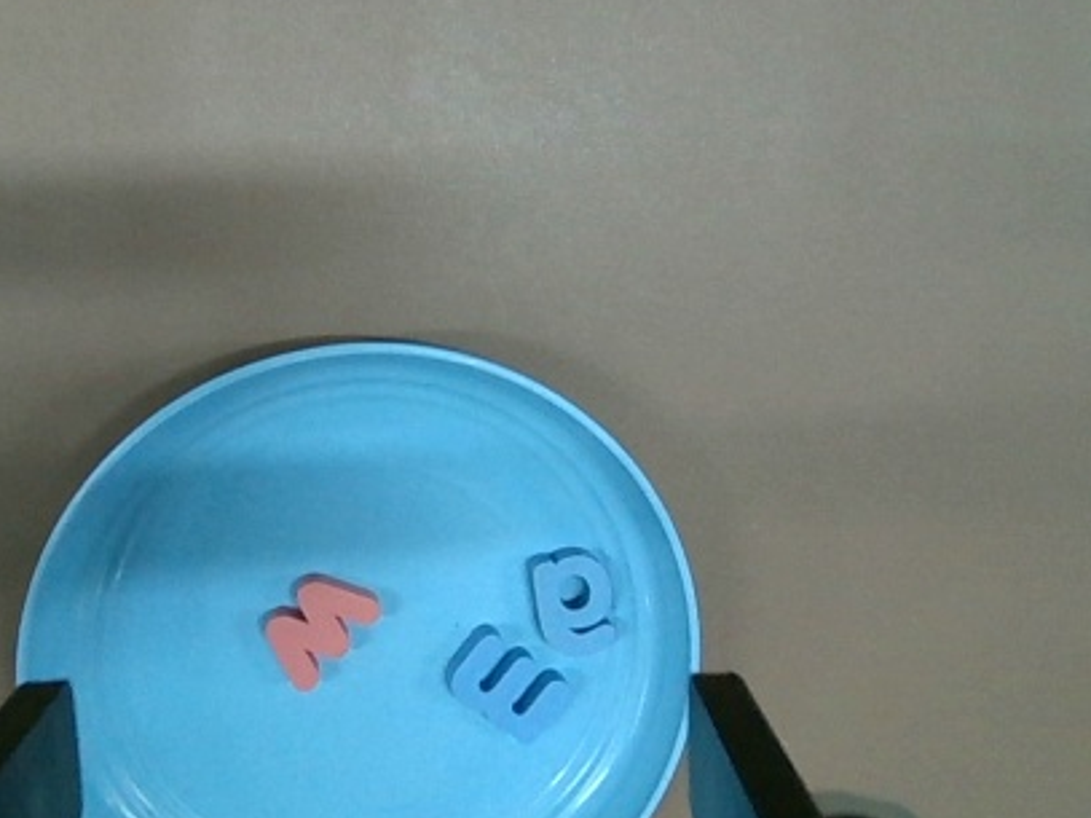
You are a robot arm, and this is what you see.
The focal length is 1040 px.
### I'm curious how wide the red letter is. Roughly is fine. Answer in a sentence.
To fit around the red letter, the fingers should spread 2 centimeters.

### What is the longest dimension of the red letter? Roughly is fine. Answer in a sentence.
Lengthwise, the red letter comes in at around 3 centimeters.

### How far is the red letter from where the picture was taken? Roughly is fine. Answer in a sentence.
Looking through the camera, the red letter is about 31 centimeters away.

